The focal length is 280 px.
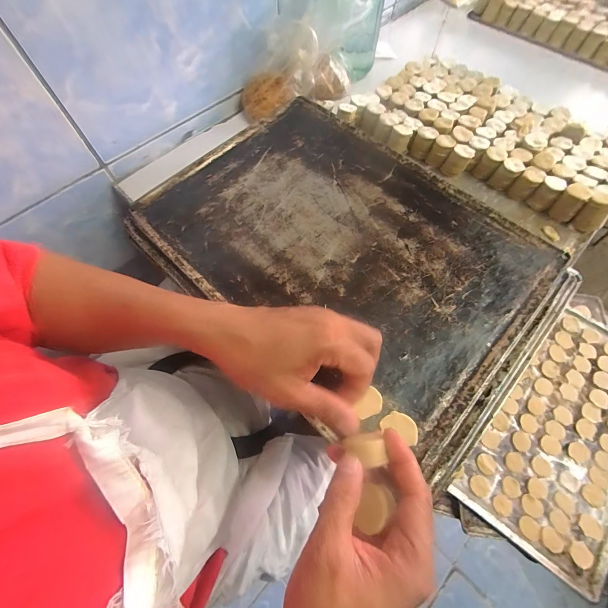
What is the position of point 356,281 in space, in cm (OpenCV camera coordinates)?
(6.3, -2.7, 33.9)

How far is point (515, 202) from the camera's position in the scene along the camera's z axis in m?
0.48

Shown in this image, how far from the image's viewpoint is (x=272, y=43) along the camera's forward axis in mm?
508

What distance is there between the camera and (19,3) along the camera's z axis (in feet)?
1.02

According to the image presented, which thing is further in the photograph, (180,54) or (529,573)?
(529,573)

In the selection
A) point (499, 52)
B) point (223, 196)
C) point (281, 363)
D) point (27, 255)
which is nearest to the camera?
point (281, 363)

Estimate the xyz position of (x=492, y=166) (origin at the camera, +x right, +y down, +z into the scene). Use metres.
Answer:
(0.314, -0.228, 0.472)

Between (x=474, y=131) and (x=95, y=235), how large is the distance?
706mm

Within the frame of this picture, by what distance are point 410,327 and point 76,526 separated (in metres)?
0.32

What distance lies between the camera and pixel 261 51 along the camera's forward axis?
0.52 meters

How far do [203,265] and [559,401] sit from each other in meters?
0.67

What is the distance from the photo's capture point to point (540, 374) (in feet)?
1.80

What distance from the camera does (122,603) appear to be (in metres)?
0.18

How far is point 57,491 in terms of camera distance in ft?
0.60

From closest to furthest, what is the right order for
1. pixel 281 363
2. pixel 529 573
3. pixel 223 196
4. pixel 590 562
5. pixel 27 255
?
pixel 281 363
pixel 27 255
pixel 223 196
pixel 590 562
pixel 529 573

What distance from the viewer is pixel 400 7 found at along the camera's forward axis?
76.6cm

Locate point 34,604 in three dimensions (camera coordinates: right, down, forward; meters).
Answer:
(-0.144, 0.161, 0.152)

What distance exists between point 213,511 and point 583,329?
752 mm

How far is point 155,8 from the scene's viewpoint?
37.8 centimetres

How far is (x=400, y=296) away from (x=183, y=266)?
25.7 centimetres

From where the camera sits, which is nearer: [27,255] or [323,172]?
[27,255]

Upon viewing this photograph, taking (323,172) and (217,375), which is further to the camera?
(217,375)

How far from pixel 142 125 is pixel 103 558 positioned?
560mm
